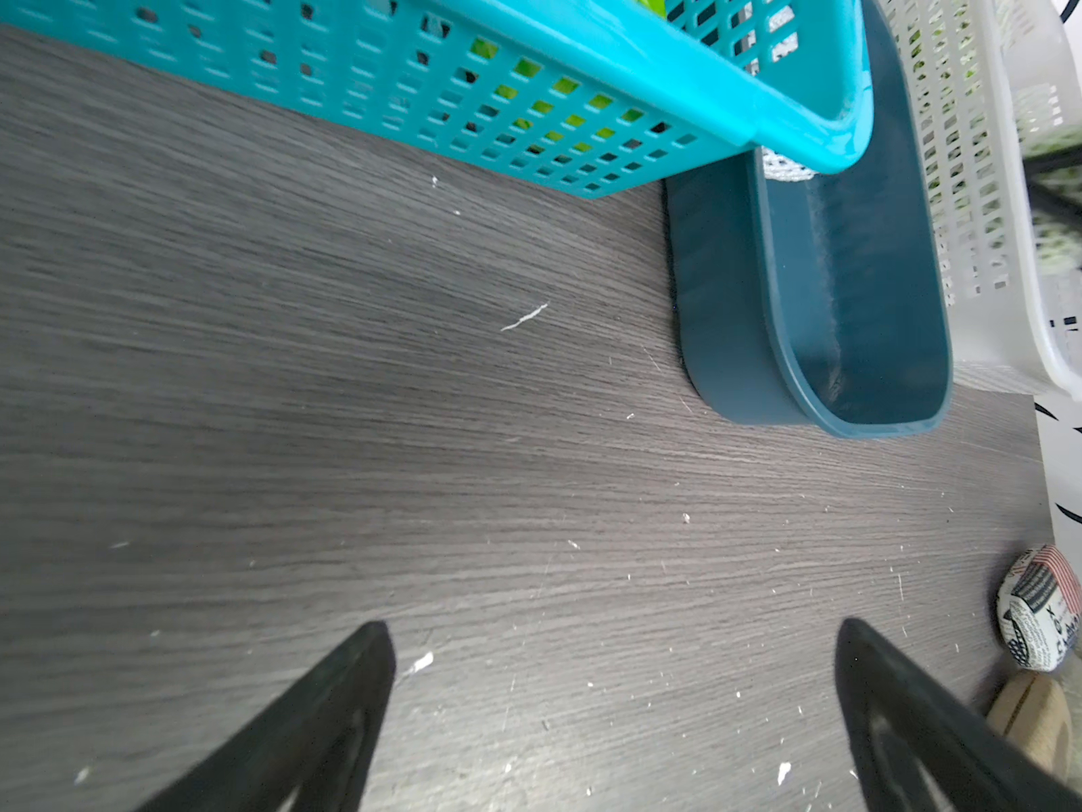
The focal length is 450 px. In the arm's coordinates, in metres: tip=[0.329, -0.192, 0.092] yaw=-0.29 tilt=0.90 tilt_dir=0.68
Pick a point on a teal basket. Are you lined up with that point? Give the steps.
Teal basket: pixel (586, 97)
Spot straight below the gripper: (477, 594)
Error right in the picture ≈ -0.007 m, after correcting for the viewing angle (in raw pixels, the point is right of the landing spot)
Error up in the picture ≈ 0.125 m
Picture right, in the arm's axes = (cos(yaw), sin(yaw)) = (cos(-0.29), sin(-0.29)) = (0.958, -0.286)
Picture up, in the arm's axes = (-sin(yaw), cos(yaw)) = (0.286, 0.958)
Move = error right · picture right + error up · picture up = -0.007 · (0.958, -0.286) + 0.125 · (0.286, 0.958) = (0.029, 0.122) m
New position = tip + move = (0.329, -0.192) + (0.029, 0.122) = (0.358, -0.070) m
Distance to move = √(0.029² + 0.122²) = 0.125 m
Lined up (within 0.02 m)? 0.125 ≥ 0.02, so no
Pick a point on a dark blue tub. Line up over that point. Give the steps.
Dark blue tub: pixel (807, 272)
Spot straight below the gripper: (477, 594)
Error right in the picture ≈ 0.203 m
Error up in the picture ≈ 0.166 m
Picture right, in the arm's axes = (cos(yaw), sin(yaw)) = (cos(-0.29), sin(-0.29)) = (0.958, -0.286)
Picture up, in the arm's axes = (-sin(yaw), cos(yaw)) = (0.286, 0.958)
Move = error right · picture right + error up · picture up = 0.203 · (0.958, -0.286) + 0.166 · (0.286, 0.958) = (0.242, 0.101) m
New position = tip + move = (0.329, -0.192) + (0.242, 0.101) = (0.571, -0.091) m
Distance to move = √(0.242² + 0.101²) = 0.262 m
Lined up already (within 0.02 m)? 0.262 ≥ 0.02, so no
